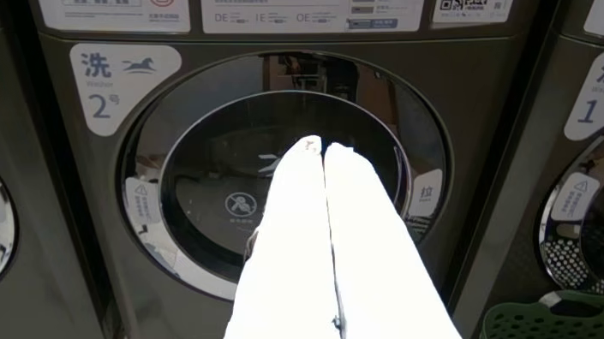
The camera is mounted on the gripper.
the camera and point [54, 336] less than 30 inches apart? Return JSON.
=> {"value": false}
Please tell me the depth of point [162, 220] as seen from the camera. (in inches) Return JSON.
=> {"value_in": 36.9}
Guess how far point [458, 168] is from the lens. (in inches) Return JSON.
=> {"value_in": 36.6}
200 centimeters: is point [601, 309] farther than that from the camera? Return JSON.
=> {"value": false}
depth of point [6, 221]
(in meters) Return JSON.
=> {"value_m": 0.932}
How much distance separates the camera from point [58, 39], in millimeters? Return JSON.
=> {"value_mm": 727}
